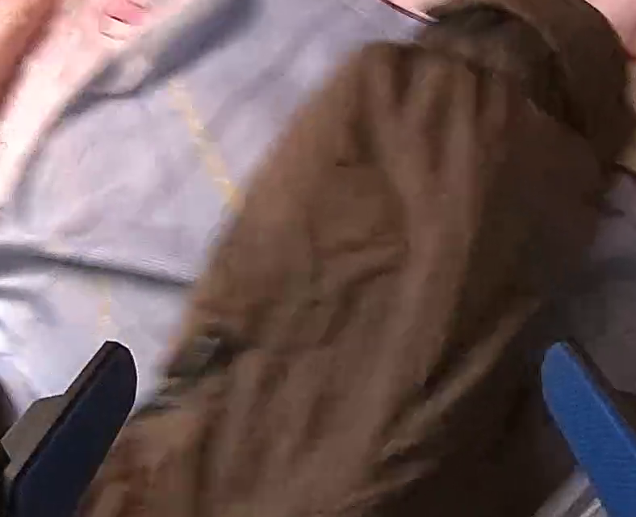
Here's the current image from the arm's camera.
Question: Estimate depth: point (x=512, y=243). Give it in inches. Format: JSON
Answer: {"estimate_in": 5.5}

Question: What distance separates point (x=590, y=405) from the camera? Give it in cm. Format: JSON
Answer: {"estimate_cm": 8.5}

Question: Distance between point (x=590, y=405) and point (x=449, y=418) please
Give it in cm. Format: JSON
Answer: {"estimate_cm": 5.2}

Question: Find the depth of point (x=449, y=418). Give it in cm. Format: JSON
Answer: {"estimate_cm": 13.2}

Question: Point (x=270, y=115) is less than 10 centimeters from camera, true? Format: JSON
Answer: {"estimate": false}

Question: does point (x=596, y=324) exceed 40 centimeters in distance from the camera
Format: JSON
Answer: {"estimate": false}

